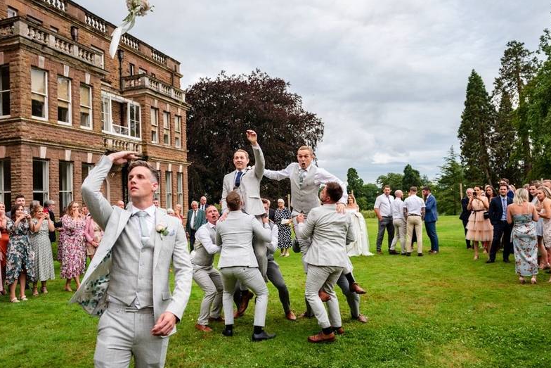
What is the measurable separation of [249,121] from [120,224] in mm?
34553

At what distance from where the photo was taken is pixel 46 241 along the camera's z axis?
10.4 m

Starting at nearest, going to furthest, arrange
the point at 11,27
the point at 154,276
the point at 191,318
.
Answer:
the point at 154,276 → the point at 191,318 → the point at 11,27

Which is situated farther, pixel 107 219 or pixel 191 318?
pixel 191 318

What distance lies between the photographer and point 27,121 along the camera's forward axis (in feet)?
59.7

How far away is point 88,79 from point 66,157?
4310 millimetres

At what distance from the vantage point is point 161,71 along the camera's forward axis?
32100 mm

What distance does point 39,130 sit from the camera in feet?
61.8

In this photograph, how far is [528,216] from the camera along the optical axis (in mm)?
10149

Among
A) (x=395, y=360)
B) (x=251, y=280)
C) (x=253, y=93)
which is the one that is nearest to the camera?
(x=395, y=360)

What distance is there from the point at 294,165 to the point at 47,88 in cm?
1640

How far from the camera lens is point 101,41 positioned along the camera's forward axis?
84.9 ft

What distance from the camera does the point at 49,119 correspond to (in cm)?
1943

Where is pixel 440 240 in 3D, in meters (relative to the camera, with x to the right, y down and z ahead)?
(7.67, 2.62, 20.98)

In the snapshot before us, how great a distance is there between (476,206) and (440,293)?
21.1ft

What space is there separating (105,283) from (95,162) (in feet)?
66.6

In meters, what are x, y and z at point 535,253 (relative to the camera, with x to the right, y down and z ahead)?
(5.90, 1.58, 10.28)

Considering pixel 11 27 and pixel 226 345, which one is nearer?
pixel 226 345

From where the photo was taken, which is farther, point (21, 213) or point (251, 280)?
point (21, 213)

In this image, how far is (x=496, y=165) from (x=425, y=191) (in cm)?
4461

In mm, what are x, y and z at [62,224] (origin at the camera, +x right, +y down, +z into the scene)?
(-5253, 1005, 10818)

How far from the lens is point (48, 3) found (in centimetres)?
2185

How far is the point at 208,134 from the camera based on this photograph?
36923mm
